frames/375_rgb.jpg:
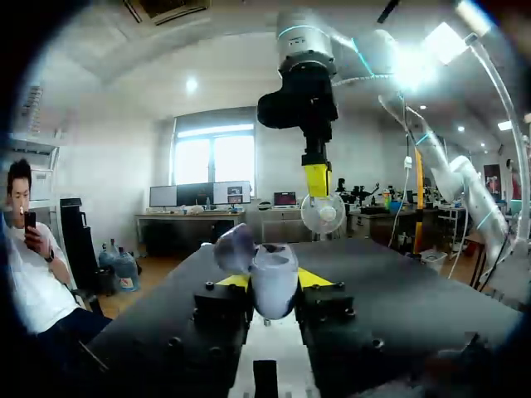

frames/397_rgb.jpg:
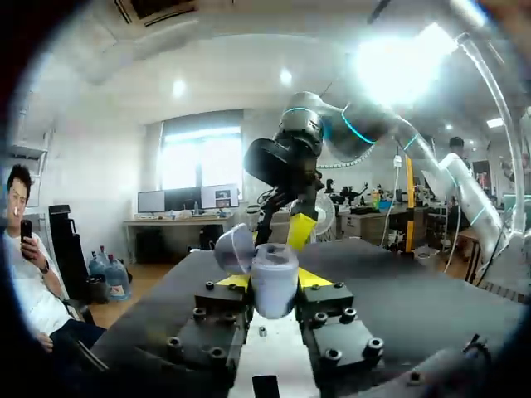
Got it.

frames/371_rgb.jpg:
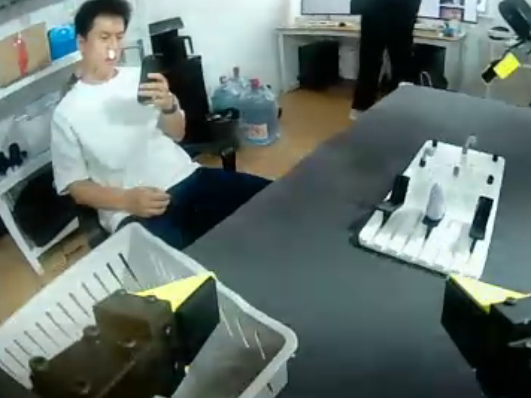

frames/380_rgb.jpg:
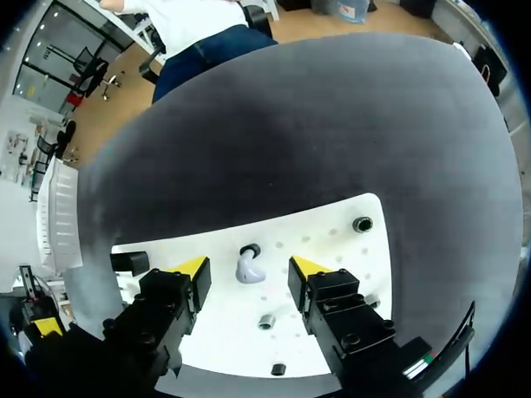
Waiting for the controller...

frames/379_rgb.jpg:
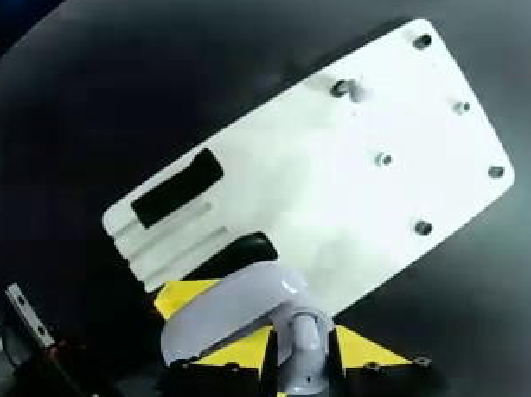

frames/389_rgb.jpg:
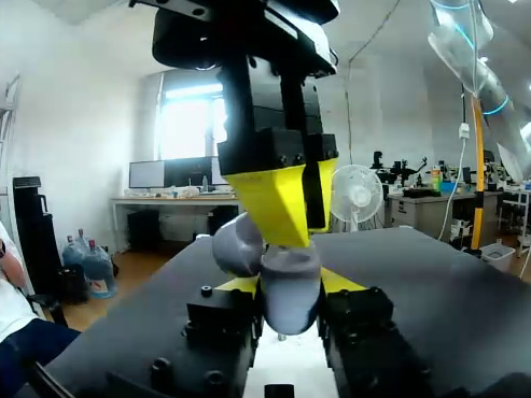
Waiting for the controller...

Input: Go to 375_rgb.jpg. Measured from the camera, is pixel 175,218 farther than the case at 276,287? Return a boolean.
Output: true
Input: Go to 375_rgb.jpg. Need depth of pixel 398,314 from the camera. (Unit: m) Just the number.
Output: 0.18
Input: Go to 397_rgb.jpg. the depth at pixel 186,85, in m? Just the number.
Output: 1.84
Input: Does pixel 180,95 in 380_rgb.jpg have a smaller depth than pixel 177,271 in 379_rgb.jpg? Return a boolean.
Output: true
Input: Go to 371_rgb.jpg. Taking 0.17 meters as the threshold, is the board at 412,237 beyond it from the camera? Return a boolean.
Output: true
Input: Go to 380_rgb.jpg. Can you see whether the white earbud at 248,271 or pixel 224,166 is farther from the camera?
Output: pixel 224,166
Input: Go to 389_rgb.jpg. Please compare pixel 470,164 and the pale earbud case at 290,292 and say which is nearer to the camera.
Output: pale earbud case at 290,292
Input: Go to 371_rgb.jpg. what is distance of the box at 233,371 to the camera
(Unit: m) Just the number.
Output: 0.27
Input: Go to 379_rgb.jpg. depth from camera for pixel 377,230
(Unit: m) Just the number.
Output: 0.26
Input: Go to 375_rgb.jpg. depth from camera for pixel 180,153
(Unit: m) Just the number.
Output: 2.95
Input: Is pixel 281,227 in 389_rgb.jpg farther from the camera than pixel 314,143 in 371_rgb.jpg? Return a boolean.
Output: false
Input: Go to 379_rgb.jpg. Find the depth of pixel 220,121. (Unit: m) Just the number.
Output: 0.26
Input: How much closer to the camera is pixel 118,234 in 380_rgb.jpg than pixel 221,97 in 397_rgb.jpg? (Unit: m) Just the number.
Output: 2.17
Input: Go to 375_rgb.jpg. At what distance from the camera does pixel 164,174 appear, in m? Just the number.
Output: 2.83
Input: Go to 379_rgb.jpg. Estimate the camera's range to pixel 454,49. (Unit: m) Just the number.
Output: 0.26
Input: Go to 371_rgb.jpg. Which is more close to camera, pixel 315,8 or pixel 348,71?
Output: pixel 315,8
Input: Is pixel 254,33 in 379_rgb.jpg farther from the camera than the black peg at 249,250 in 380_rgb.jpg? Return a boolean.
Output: true
